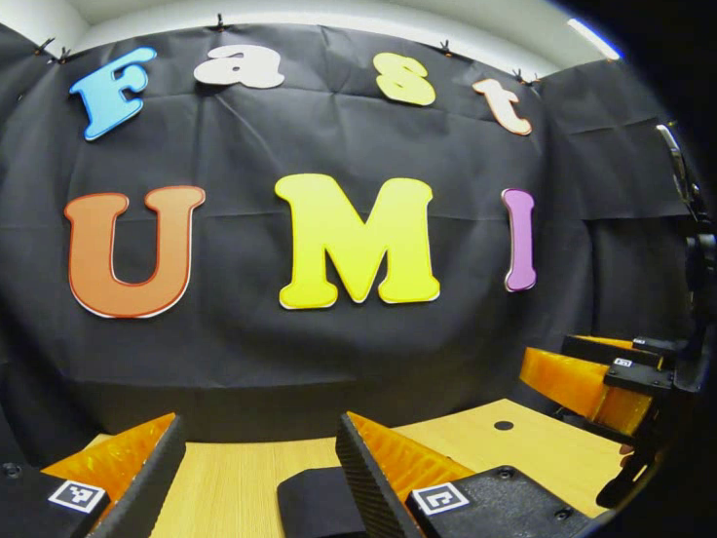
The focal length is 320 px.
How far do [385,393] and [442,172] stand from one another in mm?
574

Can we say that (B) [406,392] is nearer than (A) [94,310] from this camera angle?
No

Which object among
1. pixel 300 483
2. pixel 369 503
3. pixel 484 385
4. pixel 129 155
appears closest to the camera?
pixel 369 503

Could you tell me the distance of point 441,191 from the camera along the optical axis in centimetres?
68.9

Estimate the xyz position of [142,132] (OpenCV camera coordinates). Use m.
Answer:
(-0.448, -0.372, 0.513)

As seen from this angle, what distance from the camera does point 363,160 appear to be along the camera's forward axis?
635 mm

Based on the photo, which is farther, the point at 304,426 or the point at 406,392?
the point at 406,392

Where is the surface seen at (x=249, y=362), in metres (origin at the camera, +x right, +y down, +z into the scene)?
(-0.189, 0.190, 0.507)

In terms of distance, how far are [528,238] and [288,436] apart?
30.57 inches

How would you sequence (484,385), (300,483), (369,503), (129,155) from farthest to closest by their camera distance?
1. (484,385)
2. (129,155)
3. (300,483)
4. (369,503)

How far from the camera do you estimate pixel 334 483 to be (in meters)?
0.397

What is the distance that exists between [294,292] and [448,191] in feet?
1.465

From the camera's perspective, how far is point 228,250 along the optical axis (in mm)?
525

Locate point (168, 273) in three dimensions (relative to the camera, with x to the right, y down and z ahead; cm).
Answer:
(-34.0, 0.4, 48.5)

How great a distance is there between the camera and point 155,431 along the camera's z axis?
0.307 ft

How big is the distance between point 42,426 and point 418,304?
0.909 metres

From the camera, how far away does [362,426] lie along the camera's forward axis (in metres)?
0.123

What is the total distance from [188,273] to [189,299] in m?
0.055

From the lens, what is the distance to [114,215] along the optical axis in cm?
46.3

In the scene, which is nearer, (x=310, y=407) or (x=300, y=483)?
(x=300, y=483)

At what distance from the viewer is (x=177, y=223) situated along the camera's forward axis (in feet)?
1.648

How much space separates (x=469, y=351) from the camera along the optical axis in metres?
0.678

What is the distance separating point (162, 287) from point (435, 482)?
1.823 feet
